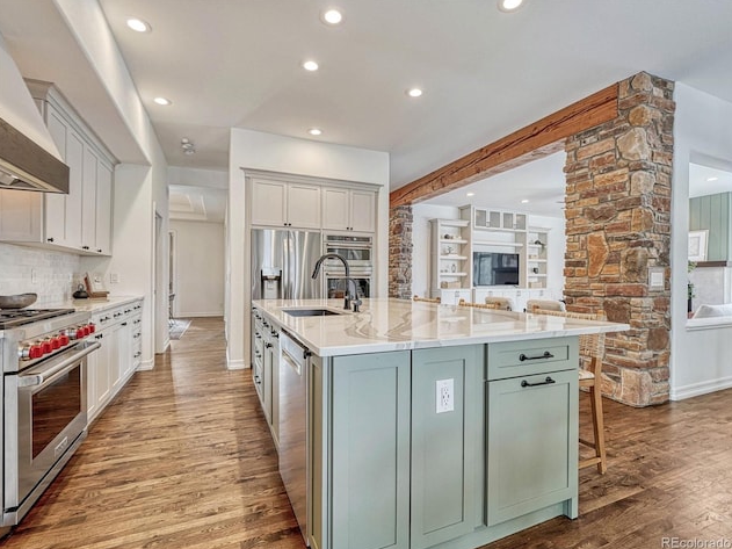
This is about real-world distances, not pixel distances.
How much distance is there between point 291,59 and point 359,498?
3179 mm

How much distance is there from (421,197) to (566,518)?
5747 mm

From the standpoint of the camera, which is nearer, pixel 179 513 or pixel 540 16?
pixel 179 513

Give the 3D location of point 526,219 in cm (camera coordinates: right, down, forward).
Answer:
(408, -139, 931)

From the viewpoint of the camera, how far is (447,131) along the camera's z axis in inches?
181

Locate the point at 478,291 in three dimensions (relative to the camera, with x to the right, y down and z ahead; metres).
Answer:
(2.64, 0.41, 8.56)

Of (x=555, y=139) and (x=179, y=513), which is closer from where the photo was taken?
(x=179, y=513)

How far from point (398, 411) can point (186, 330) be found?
7343 mm

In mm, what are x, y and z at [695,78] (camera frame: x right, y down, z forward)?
(2966, -1765, 3290)

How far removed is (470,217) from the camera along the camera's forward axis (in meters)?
8.53

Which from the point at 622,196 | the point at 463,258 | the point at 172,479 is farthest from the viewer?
the point at 463,258

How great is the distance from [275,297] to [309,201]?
1.36 metres

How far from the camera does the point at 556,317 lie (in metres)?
2.14

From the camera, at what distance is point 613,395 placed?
3.42 metres

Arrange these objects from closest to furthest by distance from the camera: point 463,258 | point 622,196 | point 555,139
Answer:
point 622,196
point 555,139
point 463,258

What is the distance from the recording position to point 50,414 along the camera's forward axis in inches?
76.5

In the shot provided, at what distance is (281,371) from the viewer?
1.91 meters

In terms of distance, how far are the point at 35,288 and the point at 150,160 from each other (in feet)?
6.30

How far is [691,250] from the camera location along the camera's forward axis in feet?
23.4

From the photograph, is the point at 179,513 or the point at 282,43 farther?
the point at 282,43

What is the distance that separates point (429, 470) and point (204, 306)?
990 cm

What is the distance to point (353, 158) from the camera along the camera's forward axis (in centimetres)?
511

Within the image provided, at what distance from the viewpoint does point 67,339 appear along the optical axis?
6.94 ft
